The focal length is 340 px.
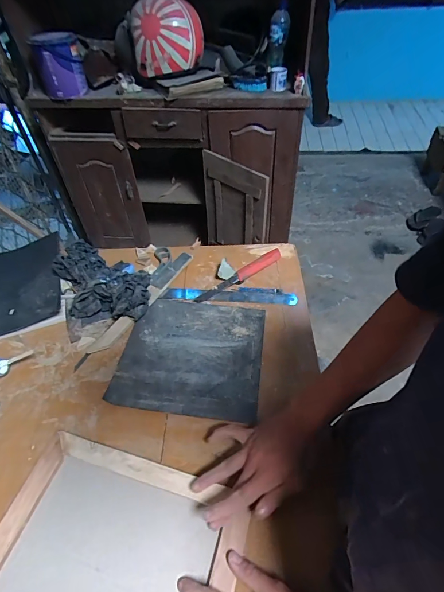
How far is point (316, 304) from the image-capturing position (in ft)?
5.483

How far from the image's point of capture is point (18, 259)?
768 mm

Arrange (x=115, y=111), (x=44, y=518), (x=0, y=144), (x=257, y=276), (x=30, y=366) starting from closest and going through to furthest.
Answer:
1. (x=44, y=518)
2. (x=30, y=366)
3. (x=257, y=276)
4. (x=115, y=111)
5. (x=0, y=144)

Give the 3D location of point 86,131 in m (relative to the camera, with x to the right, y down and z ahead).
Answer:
(-0.498, -0.603, 1.236)

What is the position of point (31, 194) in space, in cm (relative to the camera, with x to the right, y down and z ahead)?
(-84.9, -45.3, 149.9)

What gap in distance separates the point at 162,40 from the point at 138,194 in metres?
0.564

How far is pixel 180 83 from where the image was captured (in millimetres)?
1100

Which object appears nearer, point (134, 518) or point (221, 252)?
point (134, 518)

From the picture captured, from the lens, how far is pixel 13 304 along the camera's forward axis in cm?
65.9

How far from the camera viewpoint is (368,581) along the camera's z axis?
241 millimetres

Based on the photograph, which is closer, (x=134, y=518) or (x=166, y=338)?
(x=134, y=518)

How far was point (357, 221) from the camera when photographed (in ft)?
6.803

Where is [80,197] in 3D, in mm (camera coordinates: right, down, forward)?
(-613, -429, 1461)

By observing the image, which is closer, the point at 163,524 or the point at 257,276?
the point at 163,524

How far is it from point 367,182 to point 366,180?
0.028m

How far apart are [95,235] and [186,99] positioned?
2.626 feet

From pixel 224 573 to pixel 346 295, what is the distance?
1.483 meters

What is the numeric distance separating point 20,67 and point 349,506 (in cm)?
165.8

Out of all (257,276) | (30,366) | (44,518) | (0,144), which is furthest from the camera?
(0,144)

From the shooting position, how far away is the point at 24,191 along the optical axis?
1.467 metres

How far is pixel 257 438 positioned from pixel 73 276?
464mm

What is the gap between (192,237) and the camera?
181.3cm

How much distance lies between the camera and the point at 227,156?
49.62 inches
